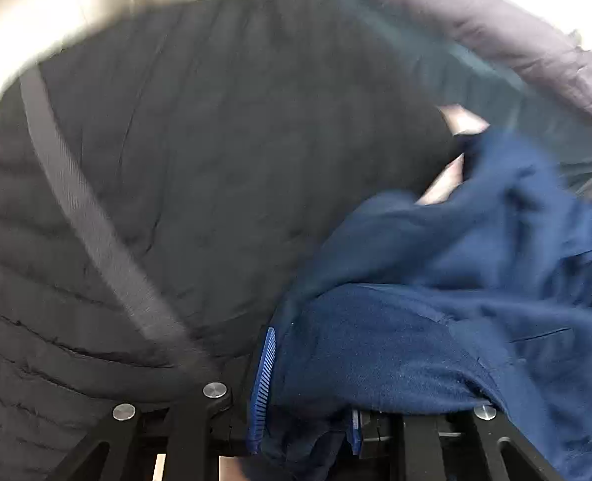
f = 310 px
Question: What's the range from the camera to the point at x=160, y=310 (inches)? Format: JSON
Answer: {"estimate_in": 4.6}

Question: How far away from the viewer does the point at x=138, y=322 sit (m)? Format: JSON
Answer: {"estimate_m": 0.115}

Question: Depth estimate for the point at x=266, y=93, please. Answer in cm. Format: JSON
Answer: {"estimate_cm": 16.0}

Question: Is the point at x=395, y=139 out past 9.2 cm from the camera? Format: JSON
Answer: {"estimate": true}

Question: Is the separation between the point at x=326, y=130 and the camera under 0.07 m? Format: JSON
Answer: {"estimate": false}

